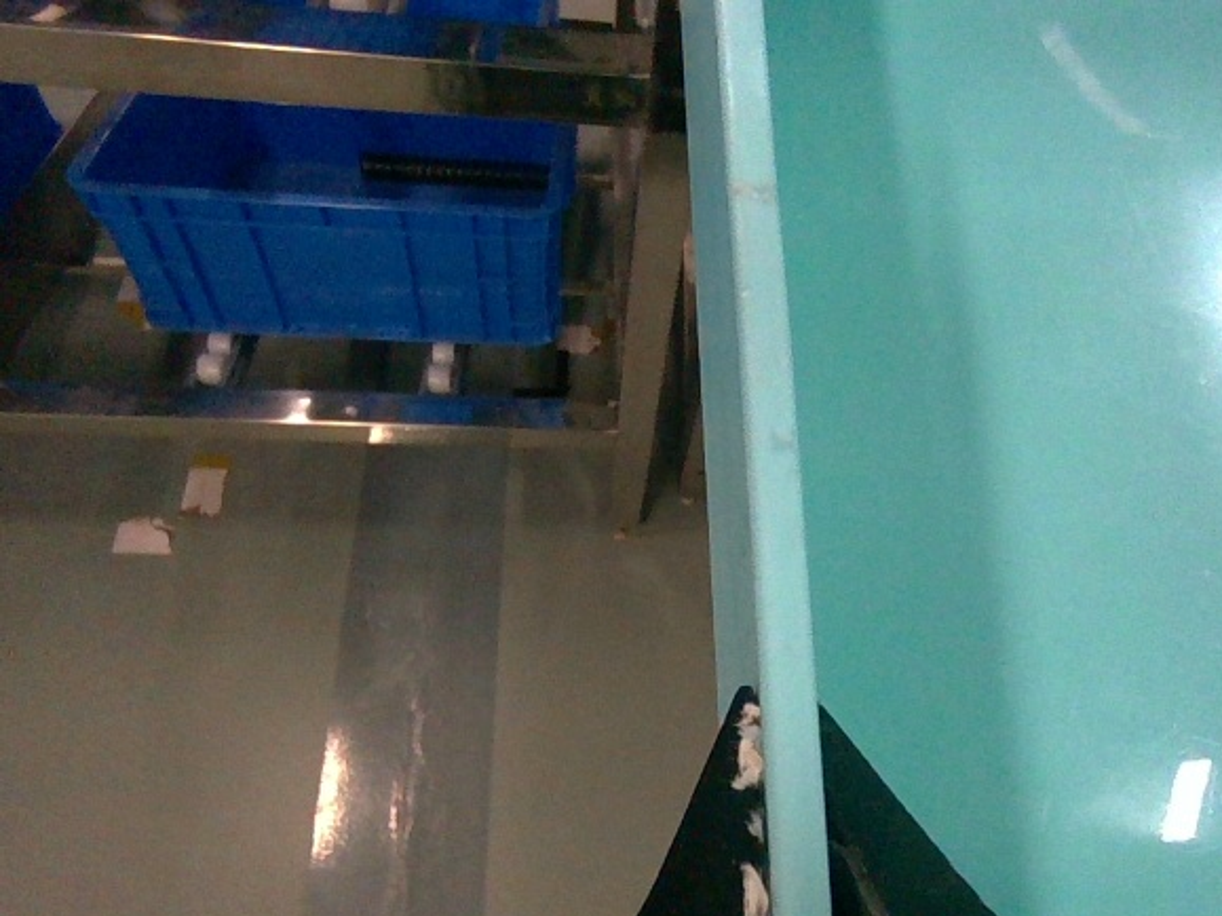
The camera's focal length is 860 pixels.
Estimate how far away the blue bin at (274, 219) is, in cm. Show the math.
Actual size ≈ 40.3 cm
Opposite edges: (89, 207), (561, 240)
Size in pixels = √((561 - 89)² + (240 - 207)²) = 473 px
Distance = focal length · actual size / size in pixels = 860 · 40.3 / 473 = 73.3 cm
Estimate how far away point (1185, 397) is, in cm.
17.5
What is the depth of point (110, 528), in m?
1.01
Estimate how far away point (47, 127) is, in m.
0.89
